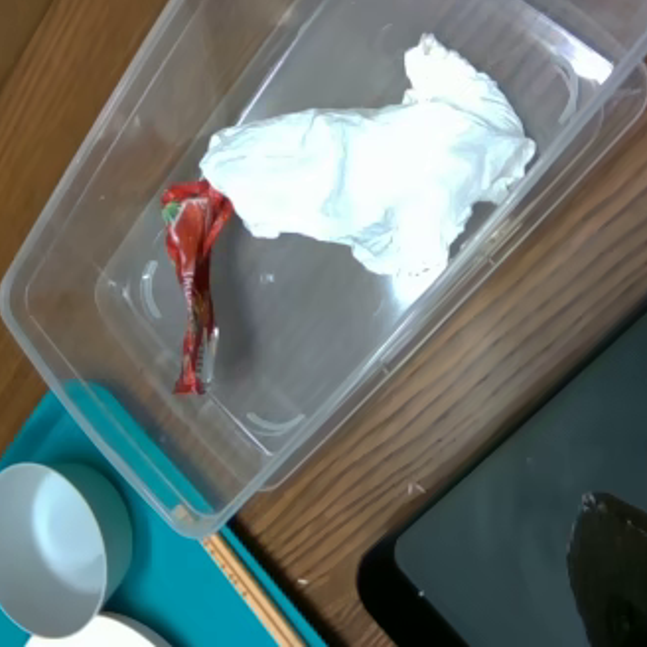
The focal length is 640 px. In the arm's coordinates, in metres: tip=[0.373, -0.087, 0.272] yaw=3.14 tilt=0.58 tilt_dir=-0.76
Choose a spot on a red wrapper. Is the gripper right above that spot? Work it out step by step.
Red wrapper: at (198, 212)
Where the gripper would land: (484, 333)
Offset right in the image ≈ -0.166 m
Offset up in the image ≈ 0.070 m
Image right, in the arm's axes = (cos(yaw), sin(yaw)) = (cos(3.14), sin(3.14)) = (-1.000, 0.002)
Image up, in the arm's axes = (-sin(yaw), cos(yaw)) = (-0.002, -1.000)
Move = offset right × image right + offset up × image up = -0.166 × (-1.000, 0.002) + 0.070 × (-0.002, -1.000) = (0.166, -0.070) m
Target = tip + move = (0.373, -0.087) + (0.166, -0.070) = (0.539, -0.157) m
Length of the move = √(0.166² + (-0.070)²) = 0.180 m
Lined up (within 0.02 m)? 0.180 ≥ 0.02, so no
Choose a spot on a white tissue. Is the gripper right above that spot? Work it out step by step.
White tissue: at (365, 180)
Where the gripper would land: (484, 333)
Offset right in the image ≈ -0.056 m
Offset up in the image ≈ 0.082 m
Image right, in the arm's axes = (cos(yaw), sin(yaw)) = (cos(3.14), sin(3.14)) = (-1.000, 0.002)
Image up, in the arm's axes = (-sin(yaw), cos(yaw)) = (-0.002, -1.000)
Move = offset right × image right + offset up × image up = -0.056 × (-1.000, 0.002) + 0.082 × (-0.002, -1.000) = (0.056, -0.082) m
Target = tip + move = (0.373, -0.087) + (0.056, -0.082) = (0.429, -0.169) m
Length of the move = √(0.056² + (-0.082)²) = 0.099 m
Lined up (within 0.02 m)? 0.099 ≥ 0.02, so no
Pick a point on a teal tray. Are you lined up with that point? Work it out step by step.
Teal tray: at (176, 594)
Where the gripper would land: (484, 333)
Offset right in the image ≈ -0.200 m
Offset up in the image ≈ -0.193 m
Image right, in the arm's axes = (cos(yaw), sin(yaw)) = (cos(3.14), sin(3.14)) = (-1.000, 0.002)
Image up, in the arm's axes = (-sin(yaw), cos(yaw)) = (-0.002, -1.000)
Move = offset right × image right + offset up × image up = -0.200 × (-1.000, 0.002) + (-0.193) × (-0.002, -1.000) = (0.200, 0.193) m
Target = tip + move = (0.373, -0.087) + (0.200, 0.193) = (0.573, 0.106) m
Length of the move = √(0.200² + 0.193²) = 0.278 m
Lined up (within 0.02 m)? 0.278 ≥ 0.02, so no
